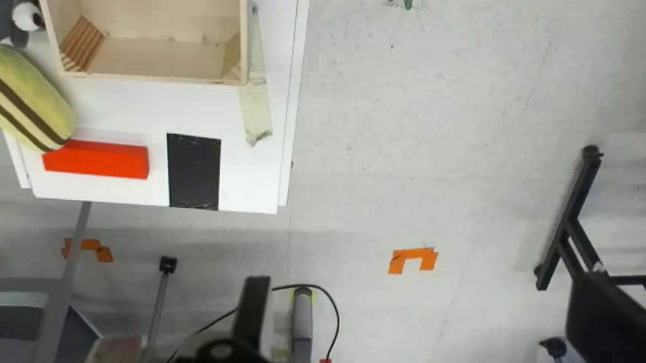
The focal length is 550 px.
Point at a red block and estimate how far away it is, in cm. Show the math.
Pixel: (84, 156)
Endpoints: (46, 153), (147, 162)
Size in pixels = √((147 - 46)² + (162 - 153)²) = 101 px
Actual size ≈ 8.8 cm
Distance = focal length × actual size / size in pixels = 550 × 8.8 / 101 = 47.9 cm
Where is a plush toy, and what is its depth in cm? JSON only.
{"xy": [12, 16], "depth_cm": 38.3}
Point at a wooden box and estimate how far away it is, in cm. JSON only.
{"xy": [141, 22], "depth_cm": 41.5}
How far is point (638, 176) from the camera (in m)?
1.527
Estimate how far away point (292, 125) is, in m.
0.480
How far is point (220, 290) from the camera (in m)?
1.771
